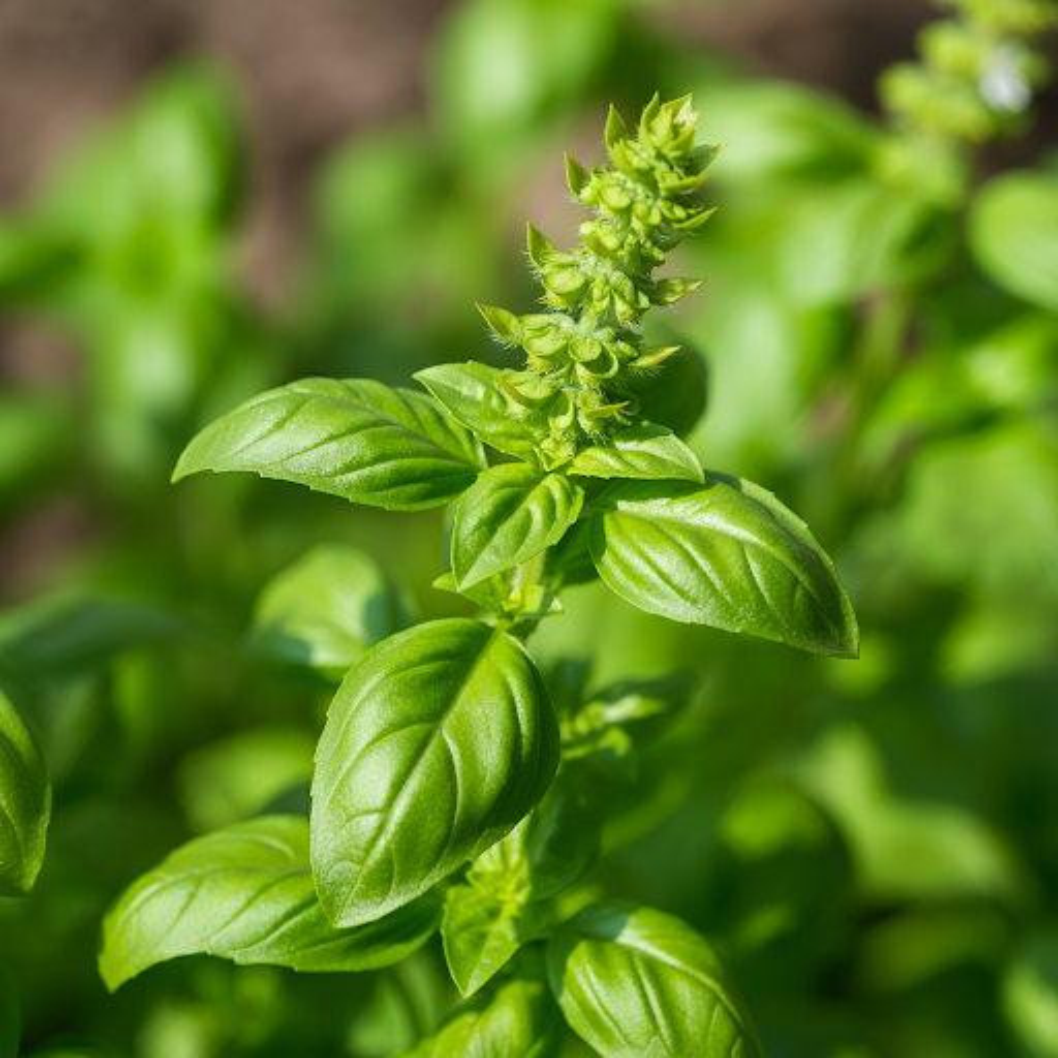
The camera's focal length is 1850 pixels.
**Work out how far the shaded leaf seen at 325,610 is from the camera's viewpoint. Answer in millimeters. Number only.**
276

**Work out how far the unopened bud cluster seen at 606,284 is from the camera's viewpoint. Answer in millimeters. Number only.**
223

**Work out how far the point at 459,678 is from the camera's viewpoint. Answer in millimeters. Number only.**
225

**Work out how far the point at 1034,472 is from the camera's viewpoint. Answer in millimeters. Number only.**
348

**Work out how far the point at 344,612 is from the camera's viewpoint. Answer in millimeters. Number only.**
275

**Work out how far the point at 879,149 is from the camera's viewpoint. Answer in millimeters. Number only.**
363

